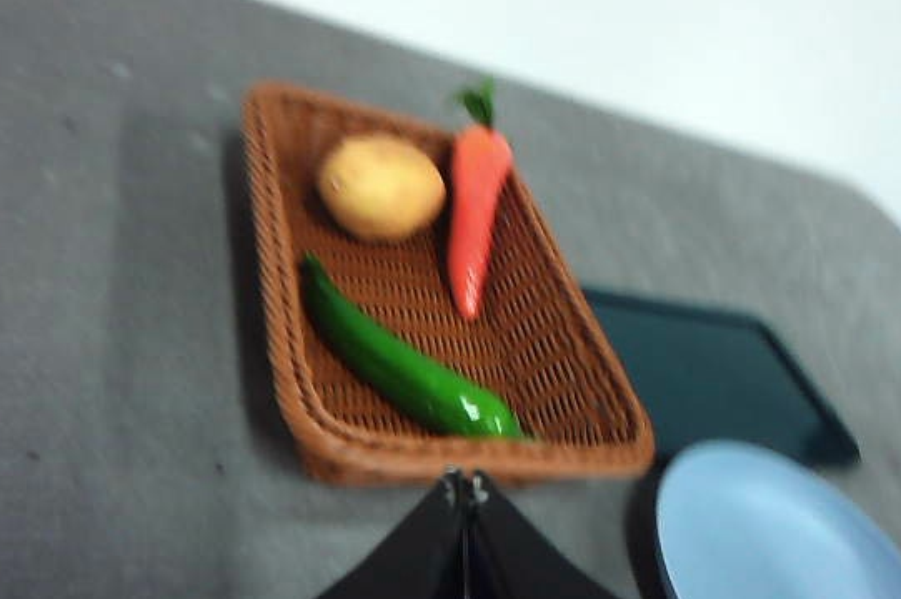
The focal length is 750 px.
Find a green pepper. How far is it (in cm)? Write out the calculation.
Location: (405, 370)
Endpoints: (378, 394), (414, 346)
Size in the image = √((414 − 378)² + (394 − 346)²) = 60 px
True size ≈ 3.1 cm
Distance = focal length × true size ÷ size in the image = 750 × 3.1 ÷ 60 = 38.8 cm
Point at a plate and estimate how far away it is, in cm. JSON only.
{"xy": [786, 561], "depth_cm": 46.3}
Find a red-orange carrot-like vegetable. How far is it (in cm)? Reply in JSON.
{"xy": [473, 212], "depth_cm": 49.0}
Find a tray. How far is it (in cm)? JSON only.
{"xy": [720, 380], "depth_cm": 57.6}
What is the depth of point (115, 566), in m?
0.291
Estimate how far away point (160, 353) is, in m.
0.369
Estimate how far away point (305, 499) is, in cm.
34.7
